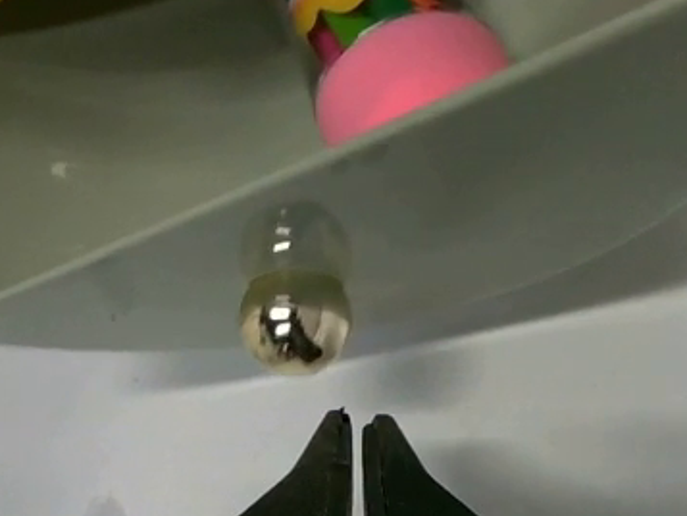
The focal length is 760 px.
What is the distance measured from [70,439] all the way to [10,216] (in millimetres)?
132

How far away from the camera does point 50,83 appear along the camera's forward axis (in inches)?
9.28

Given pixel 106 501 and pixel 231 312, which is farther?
pixel 106 501

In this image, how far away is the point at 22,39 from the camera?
0.235 meters

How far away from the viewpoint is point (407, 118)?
0.322 feet

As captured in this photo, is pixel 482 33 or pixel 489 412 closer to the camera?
pixel 482 33

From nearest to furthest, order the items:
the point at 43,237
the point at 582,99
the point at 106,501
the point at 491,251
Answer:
the point at 582,99 → the point at 491,251 → the point at 43,237 → the point at 106,501

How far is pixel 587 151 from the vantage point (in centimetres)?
10.4

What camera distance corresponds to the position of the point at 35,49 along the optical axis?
0.236 meters

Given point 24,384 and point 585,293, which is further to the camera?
point 24,384

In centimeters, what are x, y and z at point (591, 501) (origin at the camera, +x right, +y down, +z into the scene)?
(5.4, 5.3, 15.9)

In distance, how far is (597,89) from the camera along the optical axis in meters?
0.090

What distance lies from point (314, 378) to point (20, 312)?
8.7cm

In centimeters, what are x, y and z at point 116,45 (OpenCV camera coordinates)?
(-7.0, -6.6, 24.4)

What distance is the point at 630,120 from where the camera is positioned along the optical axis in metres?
0.097

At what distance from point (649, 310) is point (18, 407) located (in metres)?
0.298

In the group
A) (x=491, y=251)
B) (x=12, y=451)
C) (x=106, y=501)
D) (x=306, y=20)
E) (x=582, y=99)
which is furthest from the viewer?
(x=12, y=451)

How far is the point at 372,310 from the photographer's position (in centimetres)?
17.4

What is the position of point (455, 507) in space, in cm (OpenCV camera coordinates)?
(1.4, 3.2, 9.4)

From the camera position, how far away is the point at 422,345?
20.3 cm

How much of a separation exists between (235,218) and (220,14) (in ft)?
0.467

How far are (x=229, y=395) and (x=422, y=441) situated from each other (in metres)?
0.083

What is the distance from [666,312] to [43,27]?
0.641 feet
